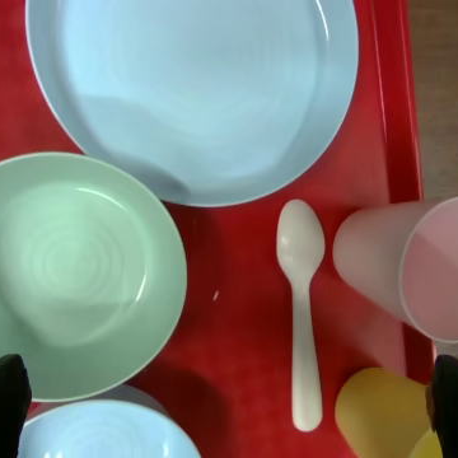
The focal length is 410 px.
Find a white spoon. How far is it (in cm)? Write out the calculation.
Position in the image: (300, 237)
Edges: (300, 200), (300, 430)
Size in the image = 430 - 200 = 230 px
Real size ~ 15.8 cm
Depth = focal length * real size / size in the image = 410 * 15.8 / 230 = 28.2 cm
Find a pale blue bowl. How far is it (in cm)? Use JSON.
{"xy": [92, 428], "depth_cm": 23.5}
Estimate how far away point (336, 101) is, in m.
0.259
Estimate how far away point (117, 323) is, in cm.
24.0
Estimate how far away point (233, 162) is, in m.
0.254
